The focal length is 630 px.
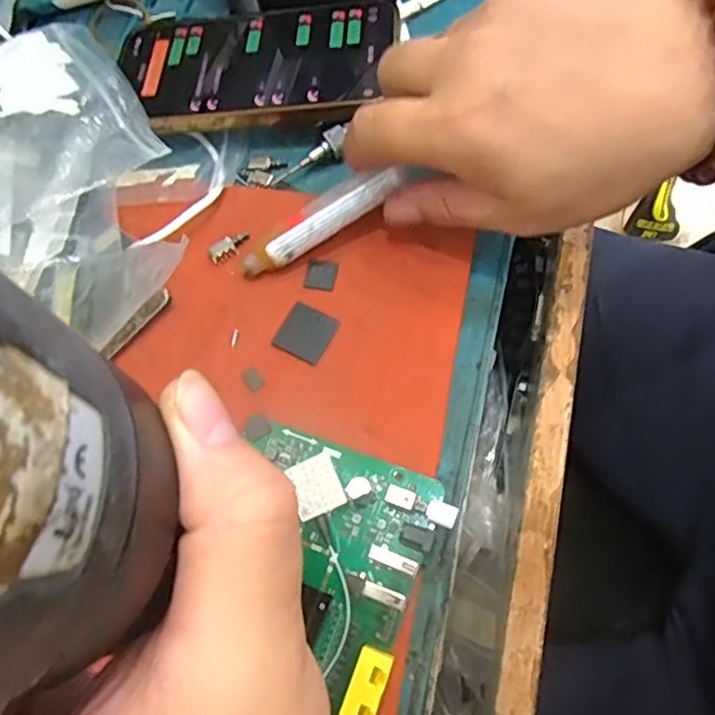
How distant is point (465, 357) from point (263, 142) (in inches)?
6.65

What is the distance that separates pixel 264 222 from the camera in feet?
1.07

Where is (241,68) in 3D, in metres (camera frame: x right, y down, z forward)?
(-0.065, -0.162, 0.352)

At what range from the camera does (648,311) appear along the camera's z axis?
0.47 meters

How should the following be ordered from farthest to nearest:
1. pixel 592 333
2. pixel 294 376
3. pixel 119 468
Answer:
pixel 592 333 → pixel 294 376 → pixel 119 468

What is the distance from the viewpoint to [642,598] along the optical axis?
0.53 metres

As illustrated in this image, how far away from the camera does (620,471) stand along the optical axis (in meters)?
0.51

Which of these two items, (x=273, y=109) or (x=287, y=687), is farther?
(x=273, y=109)

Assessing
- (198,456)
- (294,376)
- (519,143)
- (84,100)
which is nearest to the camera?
(198,456)

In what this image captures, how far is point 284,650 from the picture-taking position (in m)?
0.12

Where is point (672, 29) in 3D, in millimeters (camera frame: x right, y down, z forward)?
(110, -114, 219)

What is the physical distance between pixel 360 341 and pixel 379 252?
0.05 meters

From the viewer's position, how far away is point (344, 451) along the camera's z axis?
279 millimetres

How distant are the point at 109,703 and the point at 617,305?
0.45 metres

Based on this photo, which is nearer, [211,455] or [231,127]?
[211,455]

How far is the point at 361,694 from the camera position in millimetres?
233

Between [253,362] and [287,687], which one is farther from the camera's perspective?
[253,362]

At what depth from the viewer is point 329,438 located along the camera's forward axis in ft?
0.93

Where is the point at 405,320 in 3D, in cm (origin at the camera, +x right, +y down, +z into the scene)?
(2.2, -1.8, 29.7)

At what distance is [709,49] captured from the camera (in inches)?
8.46

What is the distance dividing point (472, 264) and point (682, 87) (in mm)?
117

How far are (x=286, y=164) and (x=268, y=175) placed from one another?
0.040 feet

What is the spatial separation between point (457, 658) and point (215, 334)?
0.22m
